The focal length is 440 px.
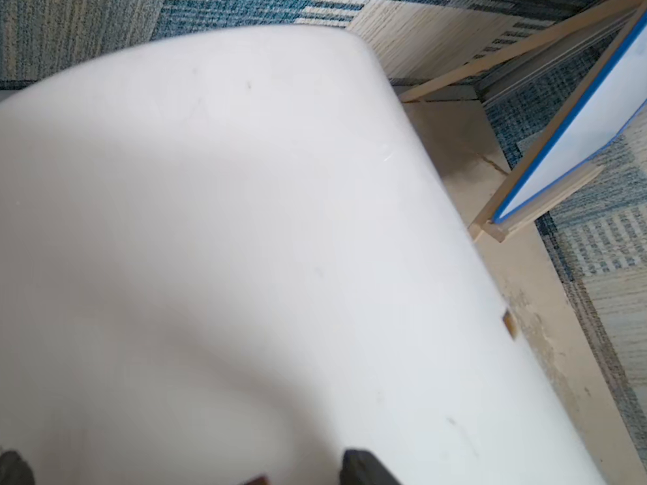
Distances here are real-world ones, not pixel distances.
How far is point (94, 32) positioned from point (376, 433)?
0.342 m

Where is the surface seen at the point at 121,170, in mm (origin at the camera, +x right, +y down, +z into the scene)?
(-48, -16, 96)

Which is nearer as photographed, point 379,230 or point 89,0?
point 379,230

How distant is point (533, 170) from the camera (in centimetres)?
44.3

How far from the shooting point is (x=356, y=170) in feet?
0.434

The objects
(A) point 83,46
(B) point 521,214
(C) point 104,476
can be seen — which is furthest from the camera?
(B) point 521,214

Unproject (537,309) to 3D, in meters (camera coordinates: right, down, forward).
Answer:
(0.237, 0.073, 0.621)

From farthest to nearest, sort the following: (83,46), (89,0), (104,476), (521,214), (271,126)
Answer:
(521,214)
(83,46)
(89,0)
(271,126)
(104,476)

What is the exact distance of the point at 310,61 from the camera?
0.133 m

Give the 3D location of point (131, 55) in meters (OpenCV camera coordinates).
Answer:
(-0.048, -0.045, 0.102)

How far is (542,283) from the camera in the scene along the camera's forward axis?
0.643m

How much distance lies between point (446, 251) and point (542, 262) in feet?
1.824

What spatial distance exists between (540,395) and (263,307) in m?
0.095

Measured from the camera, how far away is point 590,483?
0.504ft

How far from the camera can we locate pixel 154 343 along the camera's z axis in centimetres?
9.2

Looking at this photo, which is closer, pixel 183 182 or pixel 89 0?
pixel 183 182

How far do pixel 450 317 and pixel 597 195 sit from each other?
65.7cm

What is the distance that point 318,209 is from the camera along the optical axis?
0.391ft

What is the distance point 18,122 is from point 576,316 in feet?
2.254

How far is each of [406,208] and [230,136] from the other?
58 millimetres

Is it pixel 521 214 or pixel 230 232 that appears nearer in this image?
pixel 230 232

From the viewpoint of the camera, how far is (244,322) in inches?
3.91

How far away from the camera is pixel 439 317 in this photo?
0.133 meters
